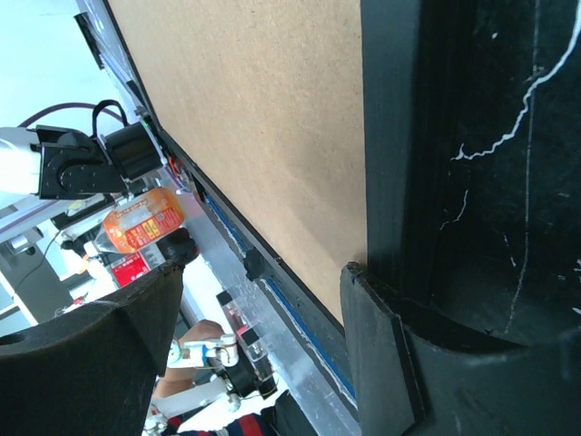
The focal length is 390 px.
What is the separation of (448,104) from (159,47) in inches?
9.37

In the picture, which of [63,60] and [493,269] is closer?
[493,269]

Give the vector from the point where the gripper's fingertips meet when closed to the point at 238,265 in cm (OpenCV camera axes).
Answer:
(-5.4, 4.1, 34.9)

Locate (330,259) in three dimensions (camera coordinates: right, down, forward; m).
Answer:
(0.019, 0.019, 0.184)

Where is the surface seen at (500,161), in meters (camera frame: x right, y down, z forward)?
(0.046, -0.012, 0.086)

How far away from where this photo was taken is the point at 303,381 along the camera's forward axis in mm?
529

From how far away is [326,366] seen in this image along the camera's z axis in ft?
1.095

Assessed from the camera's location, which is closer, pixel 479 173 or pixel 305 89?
pixel 479 173

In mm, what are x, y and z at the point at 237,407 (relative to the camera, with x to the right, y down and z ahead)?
(-140, 495, 1017)

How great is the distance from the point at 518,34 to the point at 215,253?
610 mm

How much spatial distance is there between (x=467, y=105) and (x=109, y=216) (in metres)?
0.813

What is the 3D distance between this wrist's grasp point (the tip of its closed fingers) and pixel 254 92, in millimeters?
75

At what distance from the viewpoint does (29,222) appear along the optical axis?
757 millimetres

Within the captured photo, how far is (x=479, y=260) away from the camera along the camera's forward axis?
108 millimetres

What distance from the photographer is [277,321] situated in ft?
1.490

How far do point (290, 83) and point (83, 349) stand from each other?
0.102 m

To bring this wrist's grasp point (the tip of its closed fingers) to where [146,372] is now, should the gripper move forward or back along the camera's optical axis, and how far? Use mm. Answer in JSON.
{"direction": "back", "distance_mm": 43}

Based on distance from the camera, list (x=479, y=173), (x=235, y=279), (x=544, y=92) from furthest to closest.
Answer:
(x=235, y=279) → (x=479, y=173) → (x=544, y=92)

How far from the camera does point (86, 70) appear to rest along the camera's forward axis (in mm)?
675

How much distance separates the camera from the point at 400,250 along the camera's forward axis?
11.8 centimetres

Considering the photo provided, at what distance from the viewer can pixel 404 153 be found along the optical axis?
0.095 metres

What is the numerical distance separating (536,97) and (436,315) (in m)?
0.049

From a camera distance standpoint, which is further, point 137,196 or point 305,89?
point 137,196

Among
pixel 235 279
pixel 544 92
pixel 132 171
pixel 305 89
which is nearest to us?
pixel 544 92

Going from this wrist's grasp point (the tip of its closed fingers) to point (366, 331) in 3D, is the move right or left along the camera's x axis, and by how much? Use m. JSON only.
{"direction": "right", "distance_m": 0.033}

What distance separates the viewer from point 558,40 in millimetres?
65

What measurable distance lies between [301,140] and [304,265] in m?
0.097
